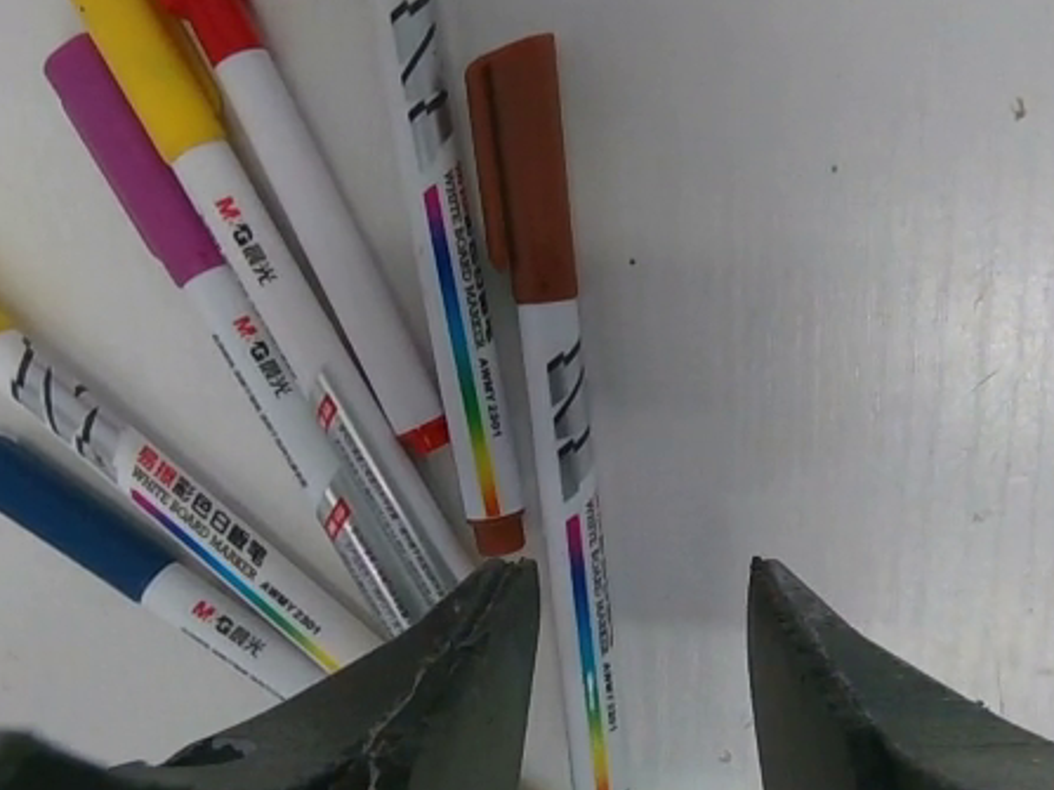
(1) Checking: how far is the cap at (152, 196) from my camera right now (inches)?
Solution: 6.1
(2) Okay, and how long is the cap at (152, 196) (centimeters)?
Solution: 4.1
